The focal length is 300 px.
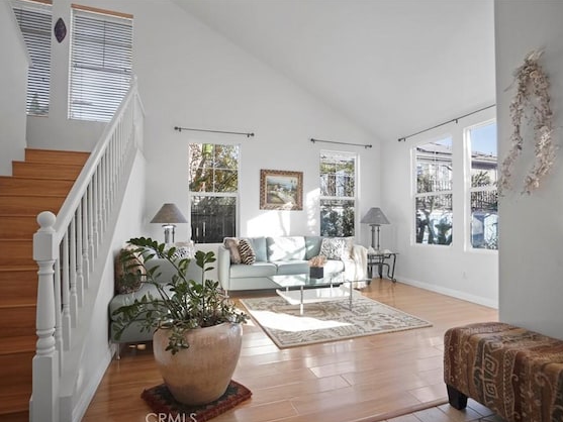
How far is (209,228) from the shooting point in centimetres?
501

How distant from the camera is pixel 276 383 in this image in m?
2.06

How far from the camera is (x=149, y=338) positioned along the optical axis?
240 cm

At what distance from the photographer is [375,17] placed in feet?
11.7

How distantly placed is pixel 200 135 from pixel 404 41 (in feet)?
10.5

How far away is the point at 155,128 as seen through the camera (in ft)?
15.4

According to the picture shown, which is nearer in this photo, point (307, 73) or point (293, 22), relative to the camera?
point (293, 22)

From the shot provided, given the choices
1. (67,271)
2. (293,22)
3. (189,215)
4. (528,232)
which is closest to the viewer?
(67,271)

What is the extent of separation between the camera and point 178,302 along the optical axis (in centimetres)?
180

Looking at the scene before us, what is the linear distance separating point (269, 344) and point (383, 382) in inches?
40.2

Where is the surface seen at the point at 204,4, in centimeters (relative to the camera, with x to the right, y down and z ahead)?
(-117, -314, 453)

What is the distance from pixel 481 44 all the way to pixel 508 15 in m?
1.57

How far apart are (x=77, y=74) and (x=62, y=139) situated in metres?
1.06

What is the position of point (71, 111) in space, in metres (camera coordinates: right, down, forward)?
(-3.12, -1.48, 4.37)

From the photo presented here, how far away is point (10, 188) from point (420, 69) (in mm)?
4857

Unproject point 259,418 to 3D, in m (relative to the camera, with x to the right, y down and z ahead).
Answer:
(-0.13, 1.17, 1.68)

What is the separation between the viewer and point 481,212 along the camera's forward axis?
4221 millimetres

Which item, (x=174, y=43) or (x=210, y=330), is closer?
(x=210, y=330)

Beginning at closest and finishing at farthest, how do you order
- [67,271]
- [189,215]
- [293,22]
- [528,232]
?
[67,271] → [528,232] → [293,22] → [189,215]

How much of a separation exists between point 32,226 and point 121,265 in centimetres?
76

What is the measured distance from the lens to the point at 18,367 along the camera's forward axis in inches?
62.2

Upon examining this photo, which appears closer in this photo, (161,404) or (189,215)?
(161,404)

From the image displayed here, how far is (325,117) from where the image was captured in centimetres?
572
